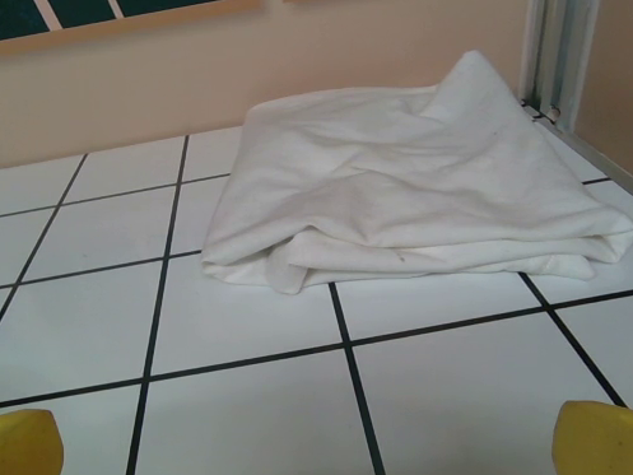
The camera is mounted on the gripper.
| closer: pixel <269, 269> or pixel <274, 394> | pixel <274, 394> |
| pixel <586, 406> camera depth | 3.4 inches |
| proximity winner pixel <143, 420> vs pixel <380, 212> | pixel <143, 420> |
| pixel <51, 102> distance from lens | 17.6 inches |
| lens-to-pixel <5, 12> distance | 15.9 inches |
